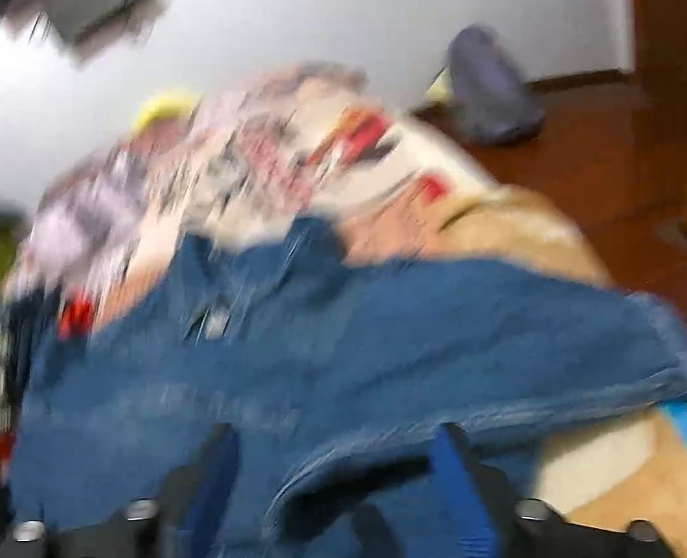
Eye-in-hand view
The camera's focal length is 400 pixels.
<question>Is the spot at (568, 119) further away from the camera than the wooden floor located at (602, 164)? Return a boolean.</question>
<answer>true</answer>
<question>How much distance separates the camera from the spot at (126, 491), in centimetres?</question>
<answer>21.2 cm</answer>
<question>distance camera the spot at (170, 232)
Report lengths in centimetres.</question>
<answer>47.1 cm</answer>
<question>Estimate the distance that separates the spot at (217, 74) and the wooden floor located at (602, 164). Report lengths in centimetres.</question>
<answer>141.8 cm</answer>
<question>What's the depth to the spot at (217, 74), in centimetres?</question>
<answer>132.2 cm</answer>
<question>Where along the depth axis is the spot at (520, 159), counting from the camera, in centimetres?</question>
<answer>127.2 cm</answer>
